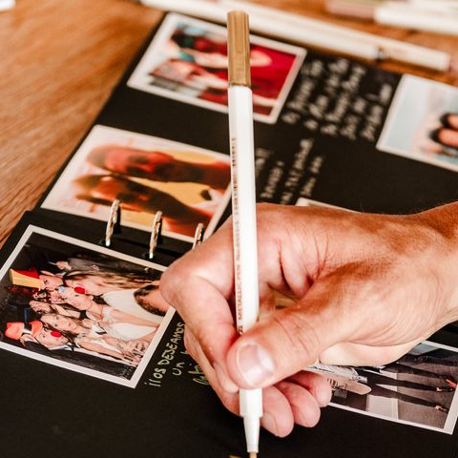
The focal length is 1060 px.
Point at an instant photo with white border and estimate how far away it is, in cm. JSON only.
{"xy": [125, 141], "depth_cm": 46.8}
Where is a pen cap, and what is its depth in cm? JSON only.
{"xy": [239, 49], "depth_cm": 37.6}
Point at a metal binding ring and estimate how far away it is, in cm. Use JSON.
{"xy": [155, 234], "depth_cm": 42.6}
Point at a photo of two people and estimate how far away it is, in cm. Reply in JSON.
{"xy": [206, 68], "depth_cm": 51.0}
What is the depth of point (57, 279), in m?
0.414
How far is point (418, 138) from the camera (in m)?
0.495
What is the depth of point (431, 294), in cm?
38.8
